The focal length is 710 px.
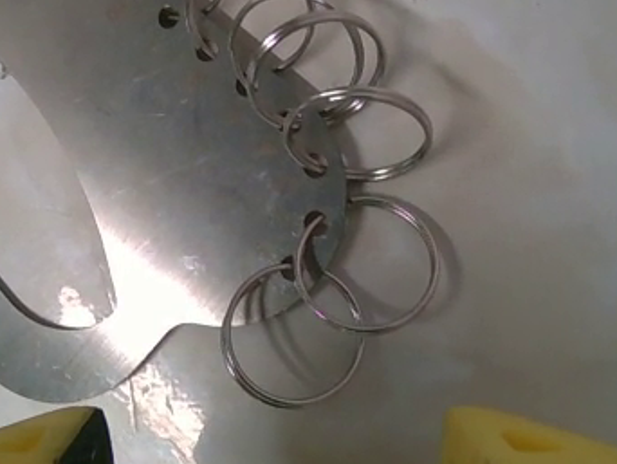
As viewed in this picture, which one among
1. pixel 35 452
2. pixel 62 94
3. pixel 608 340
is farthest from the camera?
pixel 62 94

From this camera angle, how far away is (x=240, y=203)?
12.4 cm

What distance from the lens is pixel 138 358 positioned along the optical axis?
0.13m

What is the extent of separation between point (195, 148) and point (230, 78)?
0.01 m

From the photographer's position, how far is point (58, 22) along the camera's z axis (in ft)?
0.44

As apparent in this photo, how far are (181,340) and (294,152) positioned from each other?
1.52 inches

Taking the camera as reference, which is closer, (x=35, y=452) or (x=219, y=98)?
(x=35, y=452)

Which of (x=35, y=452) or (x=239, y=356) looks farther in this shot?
(x=239, y=356)

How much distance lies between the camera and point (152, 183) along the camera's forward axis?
12.8cm

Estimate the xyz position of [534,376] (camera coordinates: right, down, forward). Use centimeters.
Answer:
(3.5, 2.2, 11.3)

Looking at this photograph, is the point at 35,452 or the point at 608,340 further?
the point at 608,340

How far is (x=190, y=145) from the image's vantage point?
0.415ft

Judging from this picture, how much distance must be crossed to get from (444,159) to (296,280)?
32mm

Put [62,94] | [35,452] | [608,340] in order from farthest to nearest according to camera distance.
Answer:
[62,94]
[608,340]
[35,452]

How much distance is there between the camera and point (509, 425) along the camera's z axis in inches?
3.42

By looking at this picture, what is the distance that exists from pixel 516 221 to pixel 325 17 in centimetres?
4.7

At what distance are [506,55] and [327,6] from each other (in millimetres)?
31

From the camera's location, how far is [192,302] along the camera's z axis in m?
0.13

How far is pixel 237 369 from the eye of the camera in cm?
12.3

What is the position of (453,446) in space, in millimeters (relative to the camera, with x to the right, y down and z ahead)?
(18, 26, 91)

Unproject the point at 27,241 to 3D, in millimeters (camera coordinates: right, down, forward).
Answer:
(-54, 2, 133)

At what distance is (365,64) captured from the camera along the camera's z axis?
0.12m

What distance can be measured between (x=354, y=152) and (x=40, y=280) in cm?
6.4
